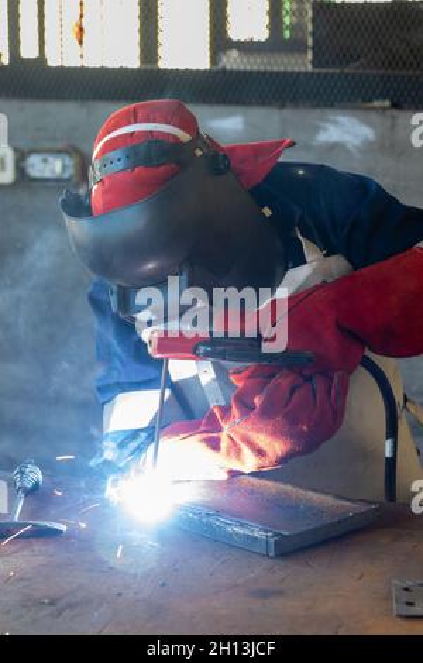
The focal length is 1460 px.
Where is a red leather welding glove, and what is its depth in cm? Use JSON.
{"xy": [257, 423], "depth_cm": 197.1}
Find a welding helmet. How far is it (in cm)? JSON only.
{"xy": [174, 208], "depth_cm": 193.2}
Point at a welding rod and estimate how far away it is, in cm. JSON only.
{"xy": [160, 412], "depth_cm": 194.7}
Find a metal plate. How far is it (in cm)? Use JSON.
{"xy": [271, 515], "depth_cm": 187.5}
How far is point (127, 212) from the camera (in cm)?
192.1
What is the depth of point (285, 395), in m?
1.99
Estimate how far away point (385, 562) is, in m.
1.77
